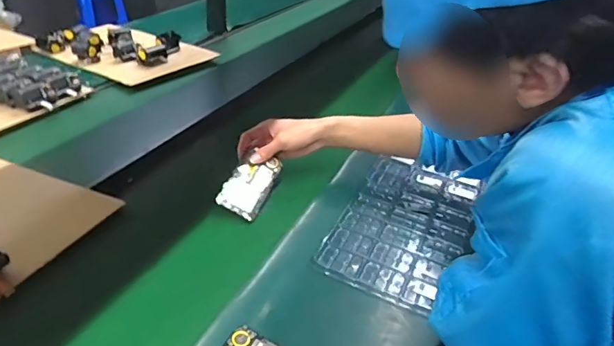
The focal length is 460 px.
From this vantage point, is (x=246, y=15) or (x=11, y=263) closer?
(x=11, y=263)

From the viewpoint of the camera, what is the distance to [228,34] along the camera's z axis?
57.86 inches

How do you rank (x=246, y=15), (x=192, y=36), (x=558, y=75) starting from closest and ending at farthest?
(x=558, y=75) < (x=192, y=36) < (x=246, y=15)

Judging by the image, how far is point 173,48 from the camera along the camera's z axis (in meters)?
1.333

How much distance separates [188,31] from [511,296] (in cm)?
143.8

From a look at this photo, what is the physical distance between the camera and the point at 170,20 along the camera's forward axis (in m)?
1.584

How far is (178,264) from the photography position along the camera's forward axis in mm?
661

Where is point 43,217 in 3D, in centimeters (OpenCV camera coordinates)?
(-37.6, 6.4, 66.8)

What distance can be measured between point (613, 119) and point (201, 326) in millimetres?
553

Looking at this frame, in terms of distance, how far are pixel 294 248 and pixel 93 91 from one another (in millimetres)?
692

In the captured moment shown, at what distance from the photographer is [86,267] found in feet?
2.081

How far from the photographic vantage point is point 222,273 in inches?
26.62

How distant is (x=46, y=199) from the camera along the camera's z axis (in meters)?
0.698

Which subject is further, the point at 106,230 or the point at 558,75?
the point at 106,230

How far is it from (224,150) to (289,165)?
12.9 centimetres

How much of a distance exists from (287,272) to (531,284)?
13.50 inches

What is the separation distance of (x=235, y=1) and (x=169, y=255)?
5.597 ft

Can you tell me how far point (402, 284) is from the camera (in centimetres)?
64.2

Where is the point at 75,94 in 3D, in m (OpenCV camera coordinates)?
(-0.516, -0.175, 1.037)

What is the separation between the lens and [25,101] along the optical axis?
966 mm

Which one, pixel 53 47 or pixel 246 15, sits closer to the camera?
pixel 53 47

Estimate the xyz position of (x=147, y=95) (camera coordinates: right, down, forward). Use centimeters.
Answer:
(-38.4, -18.6, 112.3)

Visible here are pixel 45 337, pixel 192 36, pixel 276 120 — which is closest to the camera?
pixel 45 337
